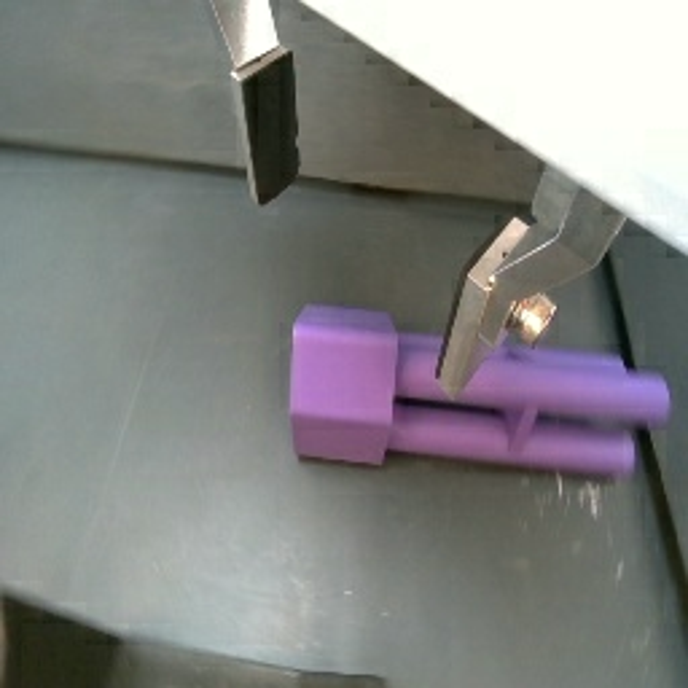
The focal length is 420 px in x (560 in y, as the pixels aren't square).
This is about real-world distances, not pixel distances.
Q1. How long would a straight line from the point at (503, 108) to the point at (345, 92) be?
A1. Somewhere around 216 millimeters.

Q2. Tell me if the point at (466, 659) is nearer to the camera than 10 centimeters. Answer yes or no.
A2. no

